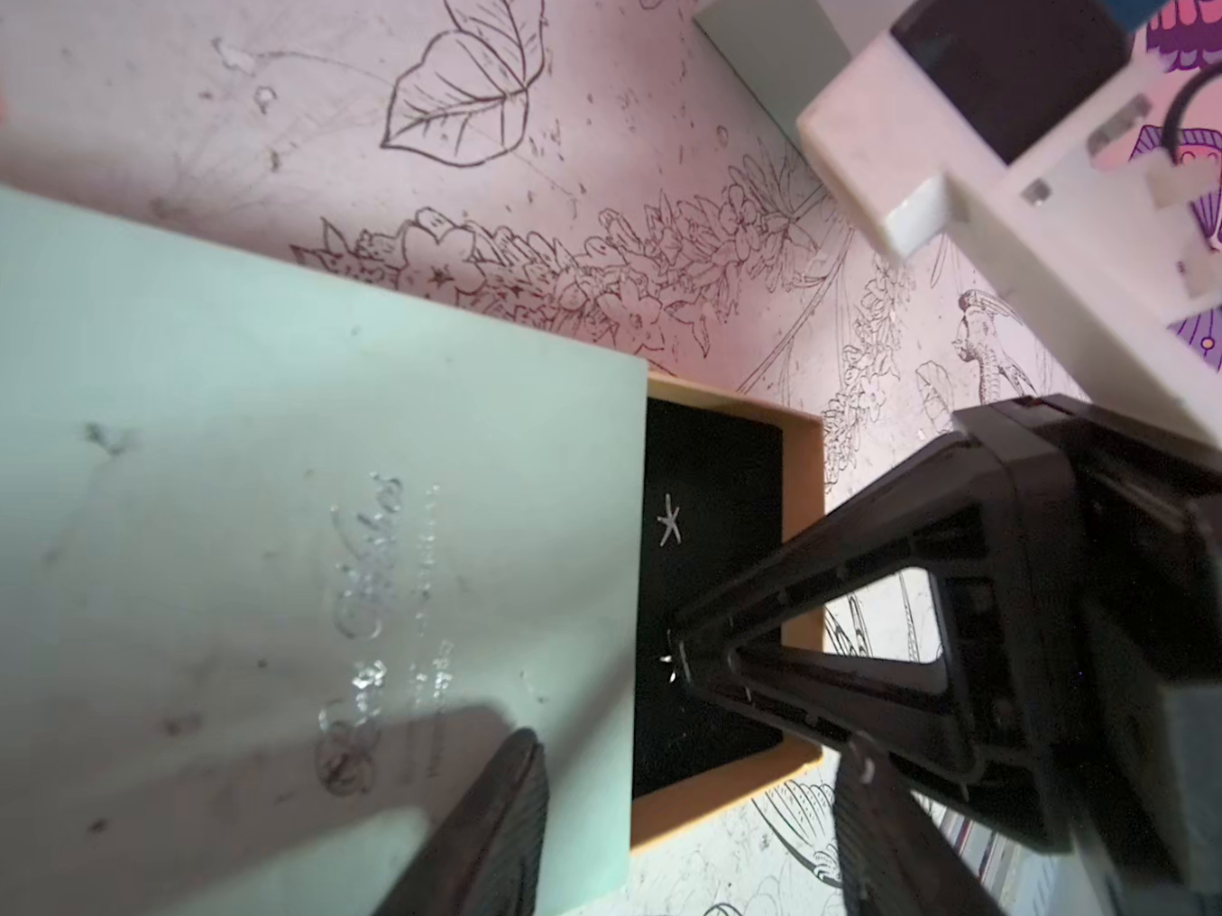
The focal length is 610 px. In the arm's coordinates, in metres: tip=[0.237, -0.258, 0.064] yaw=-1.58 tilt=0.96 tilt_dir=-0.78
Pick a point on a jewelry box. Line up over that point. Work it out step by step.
Jewelry box: pixel (249, 570)
Spot straight below the gripper: (611, 737)
Offset right in the image ~ -0.056 m
Offset up in the image ~ 0.030 m
Image right, in the arm's axes = (cos(yaw), sin(yaw)) = (cos(-1.58), sin(-1.58)) = (-0.009, -1.000)
Image up, in the arm's axes = (-sin(yaw), cos(yaw)) = (1.000, -0.009)
Move = offset right * image right + offset up * image up = -0.056 * (-0.009, -1.000) + 0.030 * (1.000, -0.009) = (0.031, 0.056) m
New position = tip + move = (0.237, -0.258) + (0.031, 0.056) = (0.268, -0.202) m
Distance to move = sqrt(0.031**2 + 0.056**2) = 0.064 m
Lined up before moving (within 0.02 m)? 0.064 >= 0.02, so no
